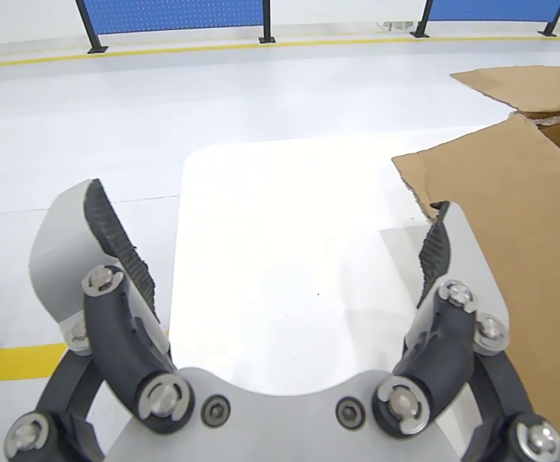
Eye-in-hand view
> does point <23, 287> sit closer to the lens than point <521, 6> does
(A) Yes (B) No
A
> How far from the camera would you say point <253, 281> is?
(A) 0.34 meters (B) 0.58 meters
A
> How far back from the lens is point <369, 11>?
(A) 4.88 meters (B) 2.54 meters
B
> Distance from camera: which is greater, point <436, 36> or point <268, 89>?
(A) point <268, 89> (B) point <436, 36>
B
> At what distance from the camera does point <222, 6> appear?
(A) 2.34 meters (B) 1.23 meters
A
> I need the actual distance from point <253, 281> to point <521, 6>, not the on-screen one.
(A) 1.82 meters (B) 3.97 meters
B
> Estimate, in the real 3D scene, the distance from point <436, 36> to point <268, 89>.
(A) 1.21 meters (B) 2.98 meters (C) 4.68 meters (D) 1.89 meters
D
